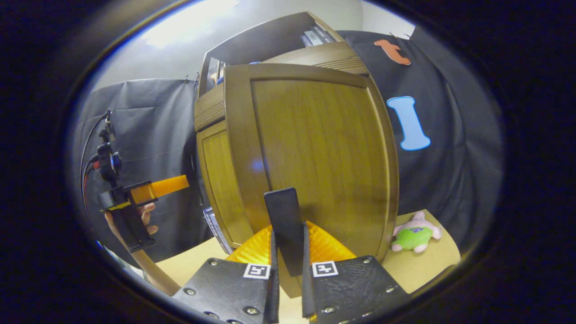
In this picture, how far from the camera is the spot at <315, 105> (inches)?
It's roughly 6.7 in from the lens.
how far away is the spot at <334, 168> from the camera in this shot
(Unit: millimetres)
The depth is 180 mm.
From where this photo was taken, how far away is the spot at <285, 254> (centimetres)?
Its depth is about 11.5 cm.
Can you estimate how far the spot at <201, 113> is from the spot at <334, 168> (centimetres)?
~46.3 cm
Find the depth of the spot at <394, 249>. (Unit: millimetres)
327 mm from the camera.
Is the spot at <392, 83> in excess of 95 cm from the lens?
No.
